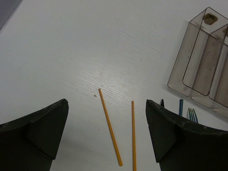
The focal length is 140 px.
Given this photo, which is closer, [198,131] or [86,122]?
[198,131]

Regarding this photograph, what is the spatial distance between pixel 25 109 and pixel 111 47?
9.78 inches

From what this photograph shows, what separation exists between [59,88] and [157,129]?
26.5 centimetres

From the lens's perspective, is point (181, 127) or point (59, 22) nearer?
point (181, 127)

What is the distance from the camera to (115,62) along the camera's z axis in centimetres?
35.9

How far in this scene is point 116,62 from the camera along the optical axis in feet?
1.177

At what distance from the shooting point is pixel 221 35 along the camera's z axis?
0.422 m

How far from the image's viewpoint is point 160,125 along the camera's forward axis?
0.103m

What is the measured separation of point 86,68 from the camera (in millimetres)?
341

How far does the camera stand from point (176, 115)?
9.5cm

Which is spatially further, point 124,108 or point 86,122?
point 124,108

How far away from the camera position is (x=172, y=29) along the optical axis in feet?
1.339

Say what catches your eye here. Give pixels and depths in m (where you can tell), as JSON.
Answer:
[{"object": "bins", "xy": [178, 76], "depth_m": 0.391}, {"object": "black knife", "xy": [162, 103]}]

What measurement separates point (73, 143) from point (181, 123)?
28.2cm

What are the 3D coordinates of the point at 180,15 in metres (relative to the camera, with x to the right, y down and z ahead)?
(0.209, -0.218, 0.421)

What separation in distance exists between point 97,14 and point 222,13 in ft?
1.356

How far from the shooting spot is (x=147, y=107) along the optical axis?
5.49 inches

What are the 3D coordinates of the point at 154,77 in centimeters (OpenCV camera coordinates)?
(11.5, -2.6, 37.5)
